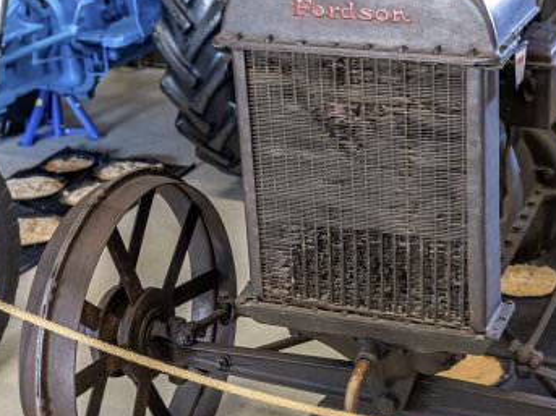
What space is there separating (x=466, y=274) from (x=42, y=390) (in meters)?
0.91

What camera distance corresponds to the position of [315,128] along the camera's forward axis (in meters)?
2.38

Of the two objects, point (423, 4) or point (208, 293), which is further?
point (208, 293)

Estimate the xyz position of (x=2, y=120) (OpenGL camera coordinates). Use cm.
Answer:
(-117, 38, -529)

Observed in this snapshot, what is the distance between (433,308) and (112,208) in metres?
0.77

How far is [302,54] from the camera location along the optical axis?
7.65 feet

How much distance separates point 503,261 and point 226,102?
156 cm

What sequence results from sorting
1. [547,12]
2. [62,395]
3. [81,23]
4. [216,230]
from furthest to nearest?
[81,23]
[547,12]
[216,230]
[62,395]

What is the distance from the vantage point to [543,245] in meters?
3.70

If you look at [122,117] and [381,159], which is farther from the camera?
[122,117]

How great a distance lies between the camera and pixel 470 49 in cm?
219

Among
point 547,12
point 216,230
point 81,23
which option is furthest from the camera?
point 81,23

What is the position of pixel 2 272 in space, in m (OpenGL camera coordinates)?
(-0.73, -0.17, -3.32)

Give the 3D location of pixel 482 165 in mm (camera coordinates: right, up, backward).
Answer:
(389, 80, -2280)

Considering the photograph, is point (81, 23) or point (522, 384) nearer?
point (522, 384)

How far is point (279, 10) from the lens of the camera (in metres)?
2.31

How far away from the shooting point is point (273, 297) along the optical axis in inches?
102

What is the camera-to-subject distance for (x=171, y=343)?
280cm

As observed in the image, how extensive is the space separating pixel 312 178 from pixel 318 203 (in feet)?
0.18

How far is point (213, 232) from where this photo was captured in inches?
120

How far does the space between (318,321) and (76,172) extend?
2.55 meters

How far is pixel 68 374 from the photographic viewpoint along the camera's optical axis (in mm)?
2596

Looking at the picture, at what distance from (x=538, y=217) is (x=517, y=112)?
1043 millimetres
